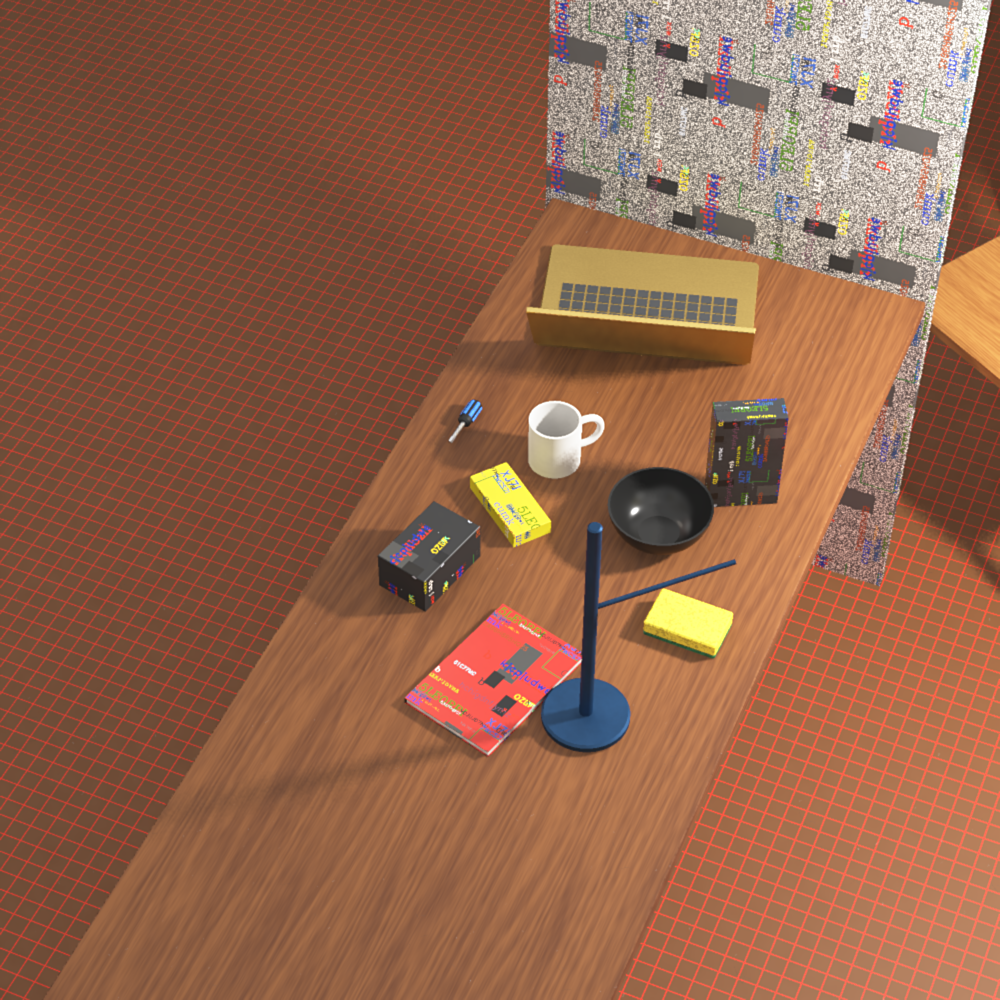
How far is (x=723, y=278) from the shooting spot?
11.792 feet

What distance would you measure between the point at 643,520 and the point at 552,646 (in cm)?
26.2

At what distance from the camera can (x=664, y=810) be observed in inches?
116.25

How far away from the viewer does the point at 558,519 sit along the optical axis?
327.9 cm

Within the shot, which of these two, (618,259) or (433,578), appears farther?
(618,259)

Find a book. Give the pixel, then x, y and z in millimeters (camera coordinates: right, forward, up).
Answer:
[494,679], at (-7, 3077, -232)

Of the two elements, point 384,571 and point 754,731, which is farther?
point 754,731

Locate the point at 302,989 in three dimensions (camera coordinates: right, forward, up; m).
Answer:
(-0.230, 2.780, -0.571)

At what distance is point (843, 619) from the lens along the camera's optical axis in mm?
4007

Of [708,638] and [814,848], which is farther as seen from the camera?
[814,848]

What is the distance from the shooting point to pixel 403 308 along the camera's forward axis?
4519 mm

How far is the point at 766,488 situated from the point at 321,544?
1.082m

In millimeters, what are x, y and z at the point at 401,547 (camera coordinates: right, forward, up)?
(-131, 3161, -63)

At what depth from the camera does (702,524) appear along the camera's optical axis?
10.624 feet

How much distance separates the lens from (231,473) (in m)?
4.229

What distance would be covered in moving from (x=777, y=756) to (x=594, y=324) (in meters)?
0.868

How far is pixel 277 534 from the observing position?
4132 millimetres

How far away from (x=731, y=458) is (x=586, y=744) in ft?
1.550
